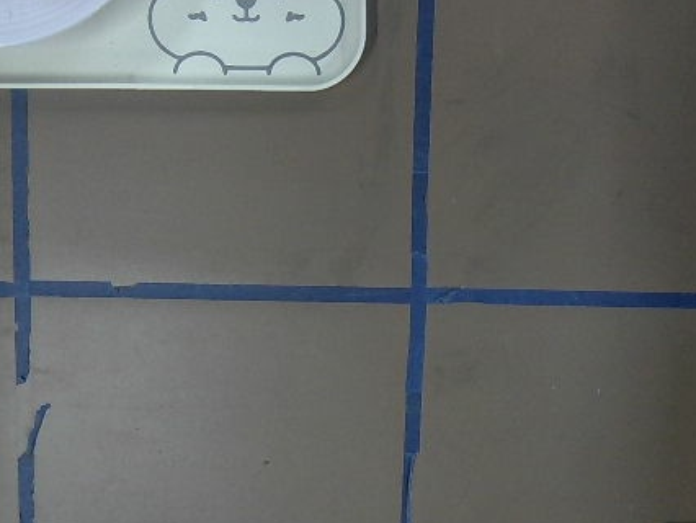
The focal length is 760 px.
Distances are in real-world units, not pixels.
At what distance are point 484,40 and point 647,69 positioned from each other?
0.102m

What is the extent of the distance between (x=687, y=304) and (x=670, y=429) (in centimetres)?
8.1

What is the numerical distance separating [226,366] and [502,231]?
19.2 cm

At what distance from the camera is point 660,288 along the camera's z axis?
475mm

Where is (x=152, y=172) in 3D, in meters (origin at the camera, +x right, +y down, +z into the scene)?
(-0.118, -0.054, 0.464)

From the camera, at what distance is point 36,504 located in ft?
1.586

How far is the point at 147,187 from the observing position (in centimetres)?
46.5

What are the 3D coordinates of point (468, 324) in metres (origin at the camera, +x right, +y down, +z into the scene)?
(0.076, 0.040, 0.477)

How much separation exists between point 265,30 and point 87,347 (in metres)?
0.221

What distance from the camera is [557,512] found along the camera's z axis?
1.606 feet

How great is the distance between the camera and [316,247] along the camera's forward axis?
1.544 feet

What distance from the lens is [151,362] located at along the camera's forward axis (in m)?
0.474

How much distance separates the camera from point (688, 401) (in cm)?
48.2

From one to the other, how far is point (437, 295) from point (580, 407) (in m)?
0.119

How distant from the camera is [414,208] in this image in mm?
469

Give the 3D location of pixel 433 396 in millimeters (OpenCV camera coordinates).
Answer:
(55, 86, 481)

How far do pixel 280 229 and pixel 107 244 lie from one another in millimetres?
105

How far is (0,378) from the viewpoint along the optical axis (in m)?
0.473

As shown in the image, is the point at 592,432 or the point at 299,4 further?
the point at 592,432
